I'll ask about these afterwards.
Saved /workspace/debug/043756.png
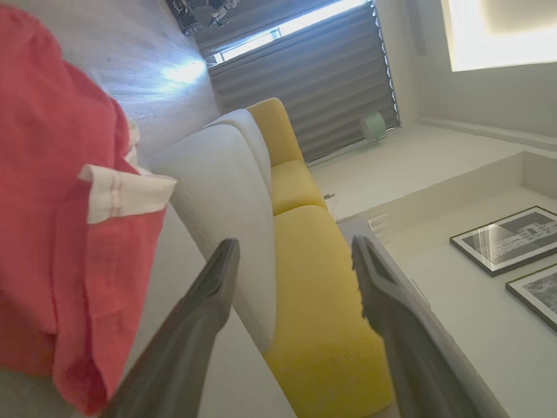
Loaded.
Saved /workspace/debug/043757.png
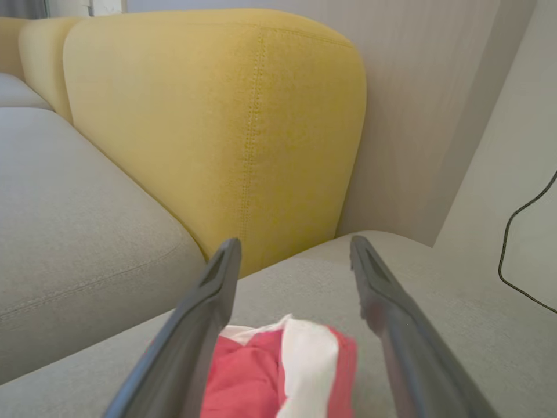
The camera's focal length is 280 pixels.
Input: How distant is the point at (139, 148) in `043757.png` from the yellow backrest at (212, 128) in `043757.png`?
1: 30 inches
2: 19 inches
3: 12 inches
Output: 3: 12 inches
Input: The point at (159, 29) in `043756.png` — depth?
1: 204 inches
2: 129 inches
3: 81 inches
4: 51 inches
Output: 3: 81 inches
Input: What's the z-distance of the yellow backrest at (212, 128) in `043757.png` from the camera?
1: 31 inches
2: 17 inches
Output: 2: 17 inches
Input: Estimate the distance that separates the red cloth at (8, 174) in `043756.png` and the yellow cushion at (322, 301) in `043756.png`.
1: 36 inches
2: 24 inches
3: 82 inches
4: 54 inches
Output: 1: 36 inches
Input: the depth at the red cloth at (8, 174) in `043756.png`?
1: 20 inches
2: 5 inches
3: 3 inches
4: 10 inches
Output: 2: 5 inches
